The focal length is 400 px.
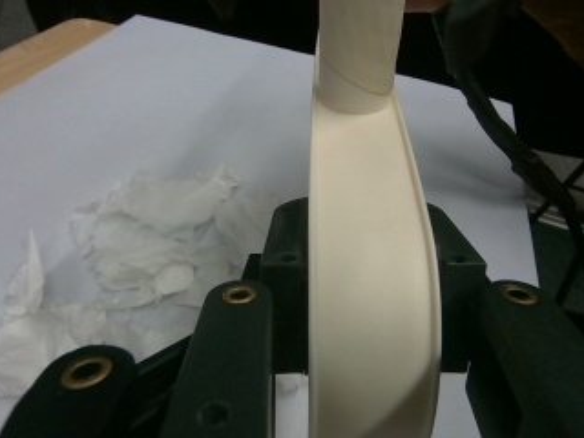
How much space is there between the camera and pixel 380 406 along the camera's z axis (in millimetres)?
64

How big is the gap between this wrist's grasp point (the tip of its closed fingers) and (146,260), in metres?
0.187

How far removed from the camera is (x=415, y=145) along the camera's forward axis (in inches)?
15.46

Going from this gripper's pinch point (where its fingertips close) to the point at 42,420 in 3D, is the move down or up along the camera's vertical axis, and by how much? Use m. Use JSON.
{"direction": "down", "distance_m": 0.017}

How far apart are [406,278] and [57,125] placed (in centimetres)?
39.1

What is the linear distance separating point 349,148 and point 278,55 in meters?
0.460

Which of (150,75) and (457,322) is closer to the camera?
(457,322)

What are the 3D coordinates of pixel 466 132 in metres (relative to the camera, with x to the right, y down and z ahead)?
(0.188, -0.094, 0.415)

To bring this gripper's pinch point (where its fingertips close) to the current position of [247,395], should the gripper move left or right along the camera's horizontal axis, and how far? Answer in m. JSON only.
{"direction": "left", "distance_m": 0.023}

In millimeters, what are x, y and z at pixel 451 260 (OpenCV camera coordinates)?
(30, 8, 73)

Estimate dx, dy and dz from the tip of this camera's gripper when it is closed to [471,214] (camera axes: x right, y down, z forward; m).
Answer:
(0.137, -0.011, 0.217)

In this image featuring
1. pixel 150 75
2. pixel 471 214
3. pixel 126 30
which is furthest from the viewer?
pixel 126 30

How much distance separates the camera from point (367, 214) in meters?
0.073

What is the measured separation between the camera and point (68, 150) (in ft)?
1.131

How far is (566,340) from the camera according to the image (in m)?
0.058

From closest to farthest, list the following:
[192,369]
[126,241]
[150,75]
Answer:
[192,369] < [126,241] < [150,75]

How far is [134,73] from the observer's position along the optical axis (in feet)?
1.446

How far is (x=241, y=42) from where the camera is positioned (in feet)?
1.692

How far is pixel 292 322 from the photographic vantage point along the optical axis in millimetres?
77

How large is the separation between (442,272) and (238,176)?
0.917 ft

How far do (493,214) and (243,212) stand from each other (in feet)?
0.698

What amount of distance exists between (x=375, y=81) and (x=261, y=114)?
1.094 ft

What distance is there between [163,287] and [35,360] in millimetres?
72

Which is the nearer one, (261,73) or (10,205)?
(10,205)

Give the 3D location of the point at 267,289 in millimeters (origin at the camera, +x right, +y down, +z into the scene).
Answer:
(-4, 13, 75)

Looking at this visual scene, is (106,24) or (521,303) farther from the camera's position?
(106,24)

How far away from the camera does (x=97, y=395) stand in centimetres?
5.5
